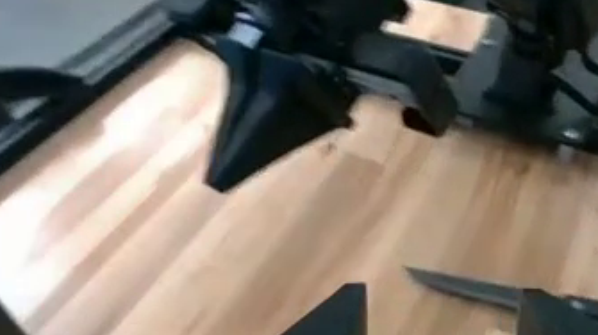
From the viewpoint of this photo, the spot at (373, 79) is 278 millimetres away.
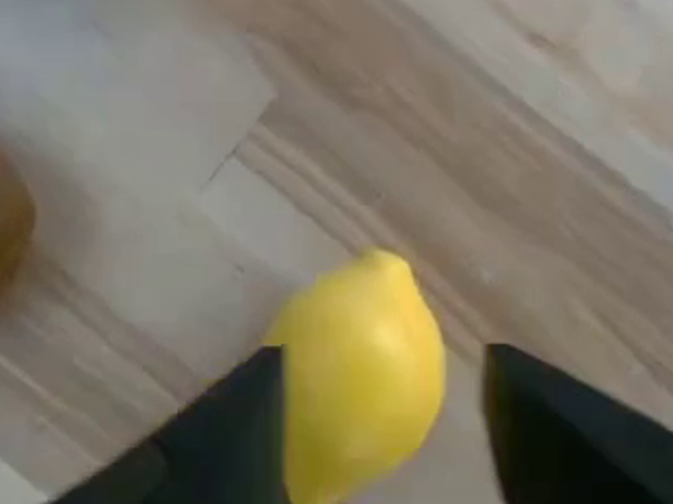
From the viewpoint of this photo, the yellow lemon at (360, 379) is 149 millimetres away.
